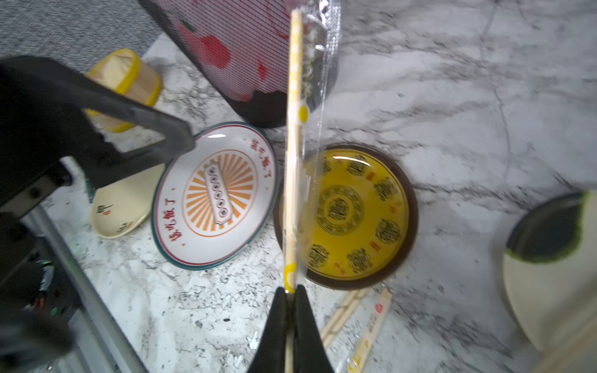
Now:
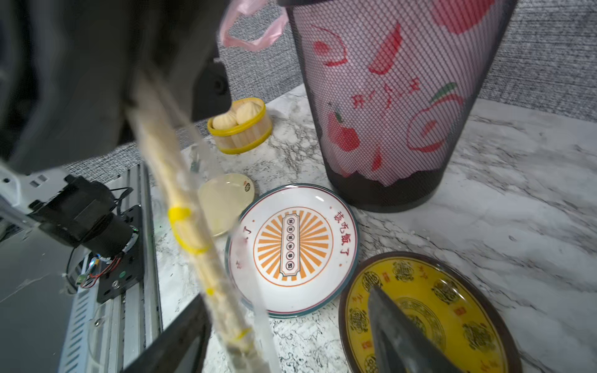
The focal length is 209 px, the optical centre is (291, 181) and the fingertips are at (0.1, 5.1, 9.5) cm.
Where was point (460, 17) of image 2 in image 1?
out of view
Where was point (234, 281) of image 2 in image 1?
[172, 254]
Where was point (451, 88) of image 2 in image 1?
out of view
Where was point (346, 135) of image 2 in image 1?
[210, 47]
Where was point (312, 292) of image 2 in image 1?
[249, 224]
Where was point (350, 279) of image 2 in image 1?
[278, 196]
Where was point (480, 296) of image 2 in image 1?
[381, 155]
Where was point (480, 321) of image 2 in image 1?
[385, 176]
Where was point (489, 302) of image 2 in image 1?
[389, 157]
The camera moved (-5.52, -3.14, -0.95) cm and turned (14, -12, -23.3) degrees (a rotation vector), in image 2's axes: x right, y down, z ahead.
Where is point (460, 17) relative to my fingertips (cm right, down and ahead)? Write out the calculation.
Same point in image 1: out of view, so can't triangulate
Estimated depth ~ 15.8 cm
Right of the camera ~ 13.0 cm
Down from the camera ~ -11.6 cm
From the fingertips = (right, down, depth) - fingertips = (13.0, -11.6, 15.8) - (0.1, 5.1, 9.5) = (12.9, -16.7, 6.3) cm
Between the fingers? no
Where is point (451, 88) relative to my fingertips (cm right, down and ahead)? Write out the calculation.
Same point in image 1: out of view, so can't triangulate
Estimated depth ~ 19.7 cm
Right of the camera ~ 15.2 cm
Down from the camera ~ -8.2 cm
From the fingertips = (right, down, depth) - fingertips = (15.2, -8.2, 19.7) - (0.1, 5.1, 9.5) = (15.1, -13.3, 10.2) cm
Between the fingers? no
